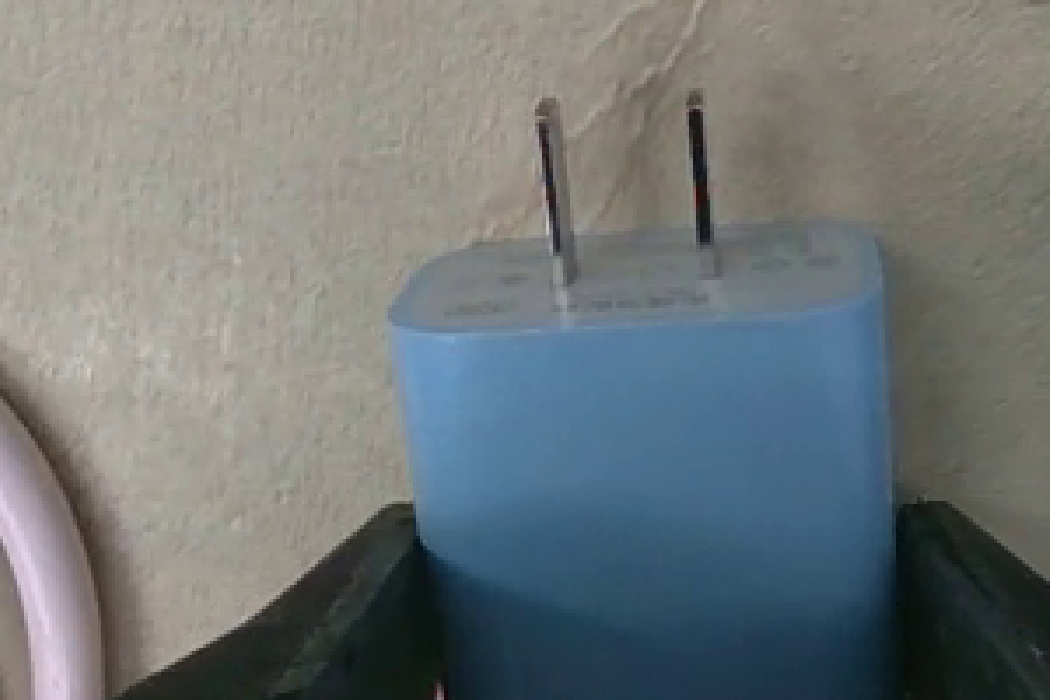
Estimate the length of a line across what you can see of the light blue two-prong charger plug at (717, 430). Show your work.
Actual size ≈ 3.9 cm
Opposite edges: (409, 445), (888, 423)
Size in pixels = √((888 − 409)² + (445 − 423)²) = 480 px
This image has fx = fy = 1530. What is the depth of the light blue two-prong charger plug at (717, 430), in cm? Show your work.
Depth = focal length × actual size / size in pixels = 1530 × 3.9 / 480 = 12.4 cm
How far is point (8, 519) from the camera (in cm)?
15.5
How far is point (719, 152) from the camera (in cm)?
14.3
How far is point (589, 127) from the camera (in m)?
0.143
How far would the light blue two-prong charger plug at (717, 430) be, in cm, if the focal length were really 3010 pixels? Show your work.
Depth = focal length × actual size / size in pixels = 3010 × 3.9 / 480 = 24.5 cm
